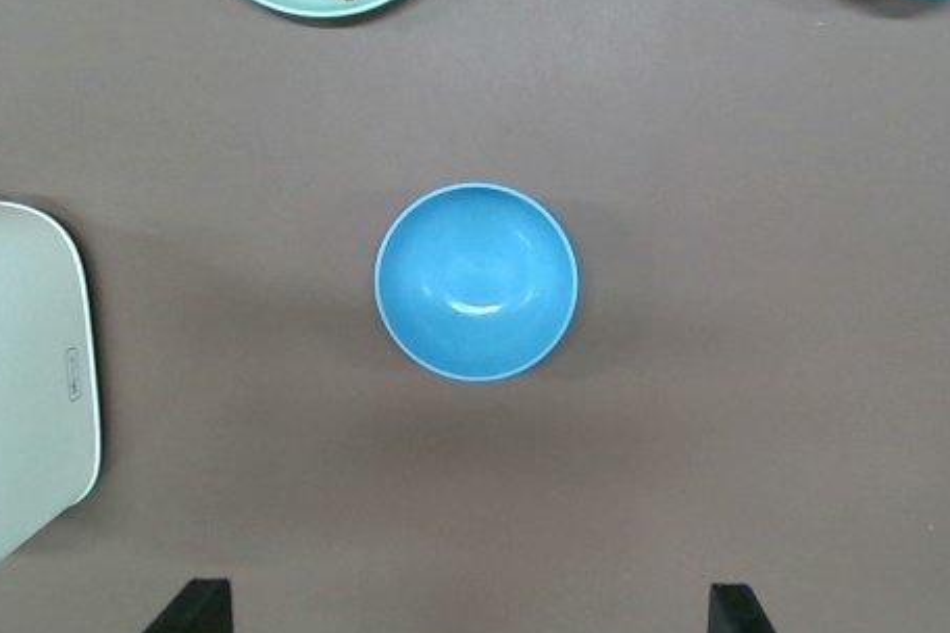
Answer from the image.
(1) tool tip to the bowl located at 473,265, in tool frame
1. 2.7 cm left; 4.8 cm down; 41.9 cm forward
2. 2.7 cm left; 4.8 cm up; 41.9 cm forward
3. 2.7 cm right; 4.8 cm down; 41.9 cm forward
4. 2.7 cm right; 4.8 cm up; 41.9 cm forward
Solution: 2
